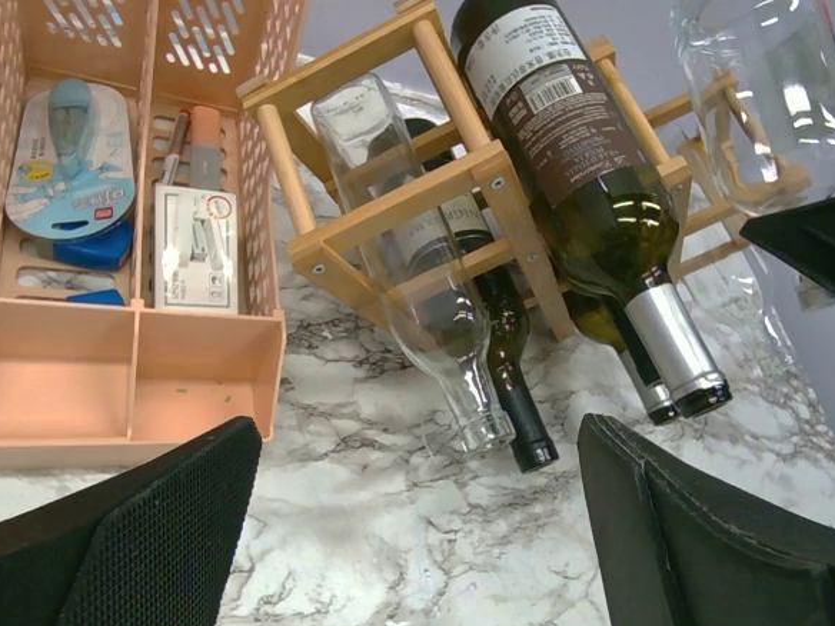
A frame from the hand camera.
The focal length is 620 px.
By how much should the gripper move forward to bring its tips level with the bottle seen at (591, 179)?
Close to 0.200 m.
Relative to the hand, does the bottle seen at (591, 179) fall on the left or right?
Right.
